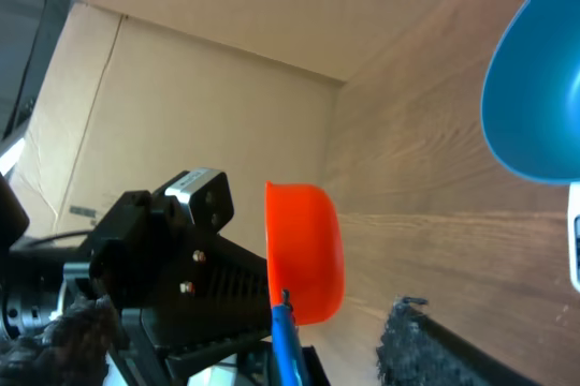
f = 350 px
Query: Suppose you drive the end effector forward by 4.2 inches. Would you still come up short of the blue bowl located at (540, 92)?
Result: Yes.
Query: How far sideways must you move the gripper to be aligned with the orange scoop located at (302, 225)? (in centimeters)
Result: Should be 2.0 centimeters to the right.
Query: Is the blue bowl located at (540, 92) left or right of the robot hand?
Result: Right, no doubt.
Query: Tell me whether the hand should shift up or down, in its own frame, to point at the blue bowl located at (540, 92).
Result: Go up.
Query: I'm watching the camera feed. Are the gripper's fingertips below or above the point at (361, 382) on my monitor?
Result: In the 2D image, the gripper's fingertips are above the point at (361, 382).
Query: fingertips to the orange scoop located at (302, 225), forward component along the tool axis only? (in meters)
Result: 0.050 meters along the approach axis.
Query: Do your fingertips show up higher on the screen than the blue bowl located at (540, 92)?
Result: No.
